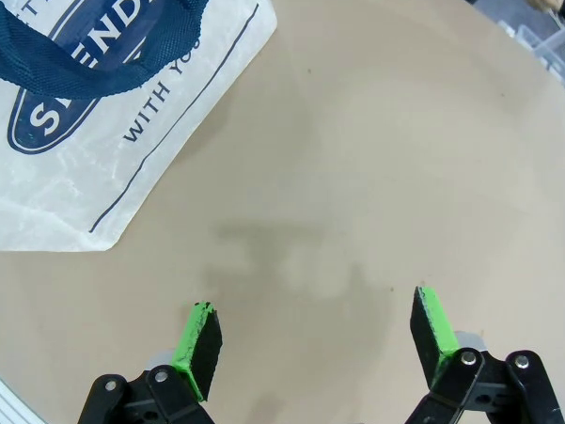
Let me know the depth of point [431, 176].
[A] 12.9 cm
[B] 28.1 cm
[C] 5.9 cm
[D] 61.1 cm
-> [B]
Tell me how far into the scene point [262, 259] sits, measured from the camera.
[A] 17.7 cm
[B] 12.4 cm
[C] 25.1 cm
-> [C]
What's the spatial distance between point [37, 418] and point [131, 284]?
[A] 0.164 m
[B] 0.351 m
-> [A]
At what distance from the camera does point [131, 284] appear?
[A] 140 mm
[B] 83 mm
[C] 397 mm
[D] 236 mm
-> [D]
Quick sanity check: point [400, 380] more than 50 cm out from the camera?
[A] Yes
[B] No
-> [B]
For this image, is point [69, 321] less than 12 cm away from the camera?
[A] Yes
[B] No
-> [B]
